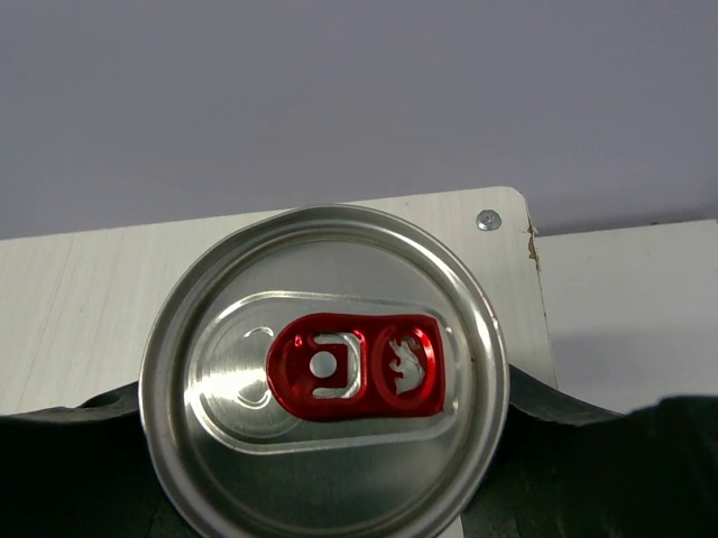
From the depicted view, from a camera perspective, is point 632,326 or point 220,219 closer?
point 220,219

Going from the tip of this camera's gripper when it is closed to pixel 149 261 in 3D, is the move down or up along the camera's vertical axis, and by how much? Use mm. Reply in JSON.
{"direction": "up", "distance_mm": 21}

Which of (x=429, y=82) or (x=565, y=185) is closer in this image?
(x=429, y=82)

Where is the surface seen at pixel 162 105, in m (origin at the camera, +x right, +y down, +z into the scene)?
(-0.175, -0.136, 0.371)

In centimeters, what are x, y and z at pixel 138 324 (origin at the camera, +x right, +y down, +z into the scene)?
(-11.9, 3.0, 22.7)

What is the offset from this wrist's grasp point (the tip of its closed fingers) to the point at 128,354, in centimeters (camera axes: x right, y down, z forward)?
(-11.6, 2.6, 7.2)

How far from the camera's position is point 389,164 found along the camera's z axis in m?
0.446

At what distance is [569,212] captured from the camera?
535 millimetres

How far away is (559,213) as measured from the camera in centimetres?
53.8

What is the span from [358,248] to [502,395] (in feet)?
0.121

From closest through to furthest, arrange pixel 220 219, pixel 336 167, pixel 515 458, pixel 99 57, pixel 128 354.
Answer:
pixel 515 458 → pixel 128 354 → pixel 220 219 → pixel 99 57 → pixel 336 167

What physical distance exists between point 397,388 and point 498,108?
14.27 inches

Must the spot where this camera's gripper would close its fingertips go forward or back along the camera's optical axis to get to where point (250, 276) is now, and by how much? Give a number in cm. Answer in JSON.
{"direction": "back", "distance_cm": 6.6}

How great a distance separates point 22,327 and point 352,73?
27.7 cm

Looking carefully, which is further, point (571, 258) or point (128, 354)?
point (571, 258)

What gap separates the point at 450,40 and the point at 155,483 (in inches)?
13.03

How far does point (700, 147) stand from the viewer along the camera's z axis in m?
0.433

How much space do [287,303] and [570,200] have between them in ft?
1.663

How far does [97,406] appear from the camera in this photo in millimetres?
70

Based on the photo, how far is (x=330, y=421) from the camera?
71mm

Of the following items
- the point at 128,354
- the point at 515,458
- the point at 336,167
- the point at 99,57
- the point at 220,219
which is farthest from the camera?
the point at 336,167

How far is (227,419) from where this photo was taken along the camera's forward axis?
73mm

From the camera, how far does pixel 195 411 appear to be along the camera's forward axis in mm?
73

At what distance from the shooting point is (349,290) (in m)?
0.082

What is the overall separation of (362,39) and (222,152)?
0.603ft

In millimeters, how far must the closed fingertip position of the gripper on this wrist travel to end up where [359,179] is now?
338

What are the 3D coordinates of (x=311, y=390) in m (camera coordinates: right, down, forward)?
(-0.009, 0.020, 0.071)
